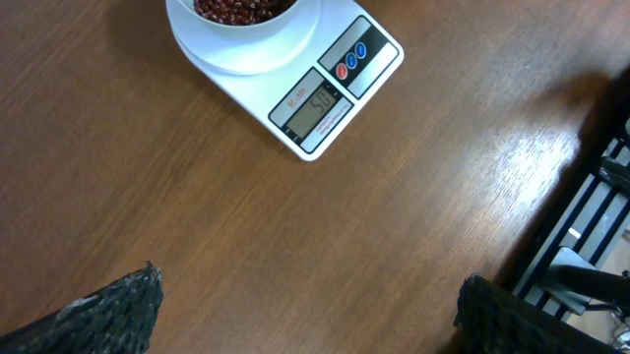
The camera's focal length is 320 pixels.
- the scale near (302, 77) sideways correction: 1.2 centimetres left
- lateral correction for the bowl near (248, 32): left
- the bowl forward offset from the fingertips along the gripper's pointing direction: 21.6 centimetres
- fingertip plane to the scale: 24.8 centimetres
